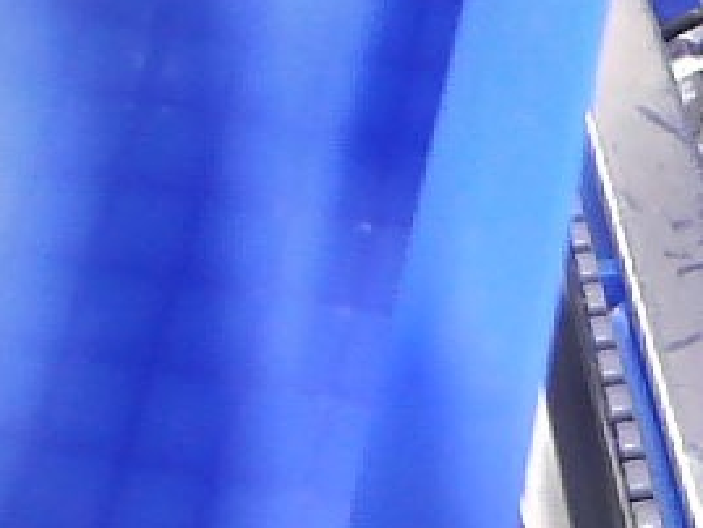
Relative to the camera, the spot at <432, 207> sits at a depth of 12 centimetres.
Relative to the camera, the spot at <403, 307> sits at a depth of 12 centimetres.
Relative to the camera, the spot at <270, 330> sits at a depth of 28 centimetres.
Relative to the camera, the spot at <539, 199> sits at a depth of 12 centimetres.
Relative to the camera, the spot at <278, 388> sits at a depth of 28 centimetres.
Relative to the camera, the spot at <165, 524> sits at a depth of 27 centimetres.
